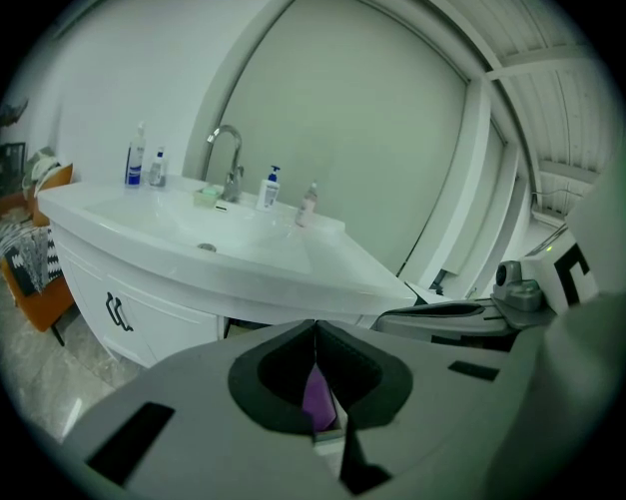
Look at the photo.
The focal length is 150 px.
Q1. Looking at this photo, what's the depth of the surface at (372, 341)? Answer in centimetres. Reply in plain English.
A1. Looking through the camera, the surface at (372, 341) is about 6.6 cm away.

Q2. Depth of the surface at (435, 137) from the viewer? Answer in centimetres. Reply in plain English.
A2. The estimated depth of the surface at (435, 137) from the camera is 74.5 cm.

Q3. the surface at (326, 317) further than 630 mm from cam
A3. no

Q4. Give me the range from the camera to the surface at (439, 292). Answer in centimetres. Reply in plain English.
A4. The depth of the surface at (439, 292) is 137.8 cm.

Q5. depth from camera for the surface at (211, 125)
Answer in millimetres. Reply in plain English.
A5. From the viewpoint of this photo, the surface at (211, 125) is 514 mm away.

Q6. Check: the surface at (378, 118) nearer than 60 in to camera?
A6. yes

